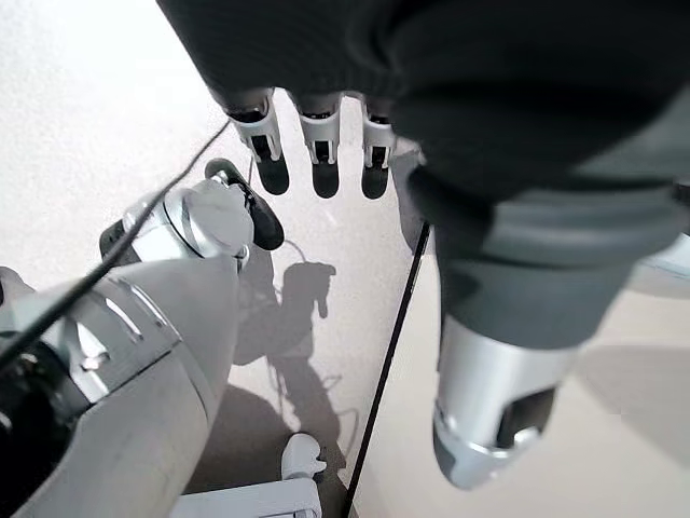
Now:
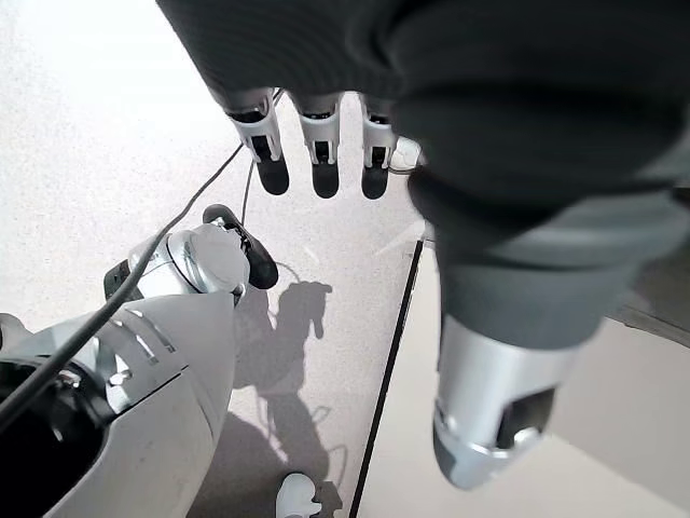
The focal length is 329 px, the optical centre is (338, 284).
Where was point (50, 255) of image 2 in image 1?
[48, 208]
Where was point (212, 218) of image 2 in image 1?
[214, 172]
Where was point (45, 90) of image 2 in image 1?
[36, 27]
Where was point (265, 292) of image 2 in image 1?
[270, 256]
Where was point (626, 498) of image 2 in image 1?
[641, 457]
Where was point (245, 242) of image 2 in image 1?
[249, 199]
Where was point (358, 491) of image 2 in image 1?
[362, 450]
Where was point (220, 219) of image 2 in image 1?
[222, 173]
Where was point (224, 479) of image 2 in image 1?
[231, 438]
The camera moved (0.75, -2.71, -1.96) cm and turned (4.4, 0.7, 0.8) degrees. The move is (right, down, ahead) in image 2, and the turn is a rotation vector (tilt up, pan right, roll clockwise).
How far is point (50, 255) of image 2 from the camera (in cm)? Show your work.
Match in image 1: (48, 208)
Lens distortion: too large to triangulate
Depth ≈ 60.7 cm
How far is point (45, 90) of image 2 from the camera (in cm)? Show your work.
Match in image 1: (36, 27)
Lens distortion: too large to triangulate
Depth ≈ 55.5 cm
